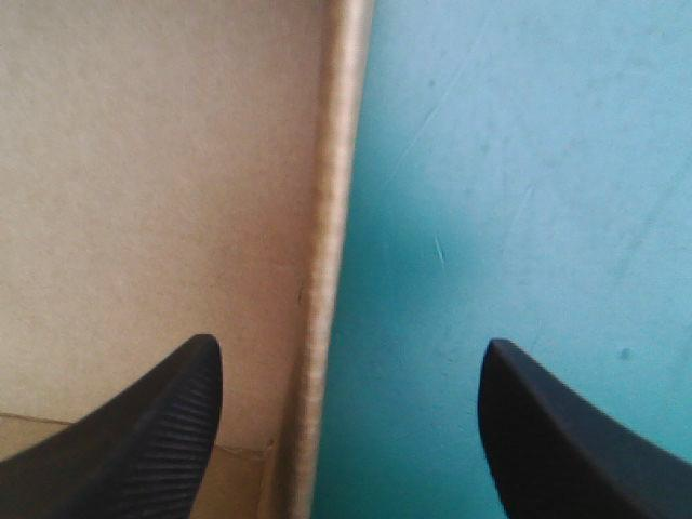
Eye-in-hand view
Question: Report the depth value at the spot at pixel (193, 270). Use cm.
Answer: Depth: 19.1 cm.

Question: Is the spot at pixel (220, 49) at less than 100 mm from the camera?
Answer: nope

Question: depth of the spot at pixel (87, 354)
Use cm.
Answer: It's 19.8 cm away.

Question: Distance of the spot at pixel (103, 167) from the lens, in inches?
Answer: Close to 7.3 in.

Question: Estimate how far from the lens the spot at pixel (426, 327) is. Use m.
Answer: The spot at pixel (426, 327) sits about 0.192 m away.

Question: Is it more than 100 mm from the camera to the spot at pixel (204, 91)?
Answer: yep

